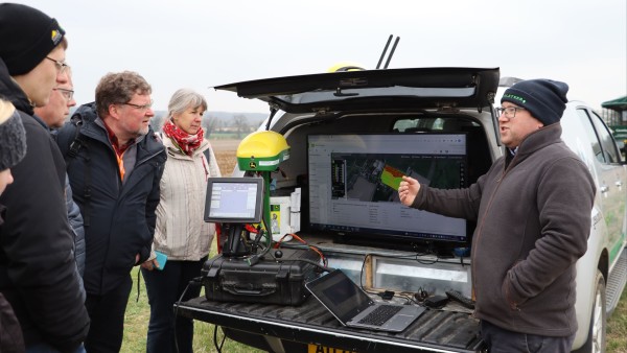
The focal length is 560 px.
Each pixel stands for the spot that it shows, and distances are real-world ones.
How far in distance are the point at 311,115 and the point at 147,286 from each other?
1.61 metres

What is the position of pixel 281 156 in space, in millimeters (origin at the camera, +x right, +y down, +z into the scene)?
(-205, -131, 3619)

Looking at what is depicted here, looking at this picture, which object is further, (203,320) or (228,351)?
(228,351)

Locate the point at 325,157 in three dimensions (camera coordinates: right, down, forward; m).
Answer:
(0.08, -0.13, 3.84)

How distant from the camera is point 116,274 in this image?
10.2ft

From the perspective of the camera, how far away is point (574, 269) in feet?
8.18

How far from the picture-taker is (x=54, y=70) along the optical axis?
86.1 inches

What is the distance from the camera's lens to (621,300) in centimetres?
551

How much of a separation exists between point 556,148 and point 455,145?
0.87 m

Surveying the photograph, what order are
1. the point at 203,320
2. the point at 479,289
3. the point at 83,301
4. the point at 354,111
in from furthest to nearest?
the point at 354,111 → the point at 203,320 → the point at 479,289 → the point at 83,301

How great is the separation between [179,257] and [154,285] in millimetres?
260

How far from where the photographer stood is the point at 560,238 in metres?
2.30

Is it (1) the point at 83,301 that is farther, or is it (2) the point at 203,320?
(2) the point at 203,320

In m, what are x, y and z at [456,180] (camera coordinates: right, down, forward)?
(0.85, 0.02, 3.36)

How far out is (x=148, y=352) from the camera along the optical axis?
12.6 feet

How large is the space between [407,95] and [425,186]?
55cm

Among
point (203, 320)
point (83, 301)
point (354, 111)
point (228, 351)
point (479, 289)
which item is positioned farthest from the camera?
point (228, 351)

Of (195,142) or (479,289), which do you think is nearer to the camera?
(479,289)

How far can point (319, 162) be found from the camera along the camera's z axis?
3.87 m

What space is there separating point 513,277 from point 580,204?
1.35ft

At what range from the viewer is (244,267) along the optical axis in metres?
3.19

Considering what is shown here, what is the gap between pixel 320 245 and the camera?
3646 millimetres

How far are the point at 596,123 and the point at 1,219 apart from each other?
4457mm
